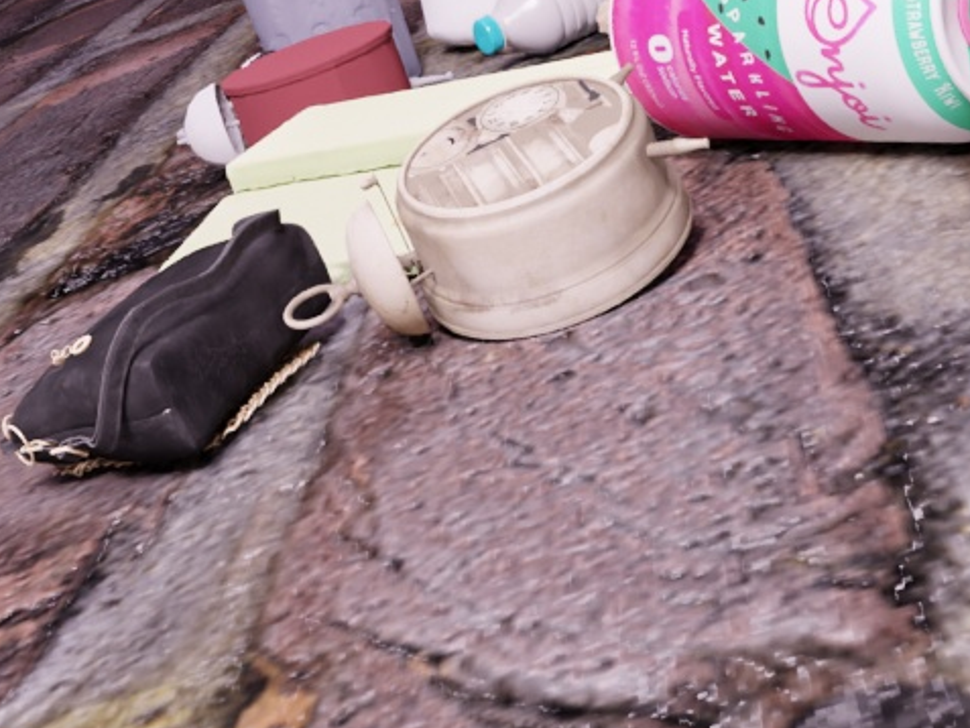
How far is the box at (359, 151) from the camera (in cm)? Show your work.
Endpoints: (166, 260), (615, 56)
Physical size ≈ 19.4 cm
Size in the image = √((615 − 166)² + (260 − 56)²) = 493 px
Focal length ≈ 1870 px
Distance from the camera = focal length × physical size / size in the image = 1870 × 19.4 / 493 = 73.6 cm
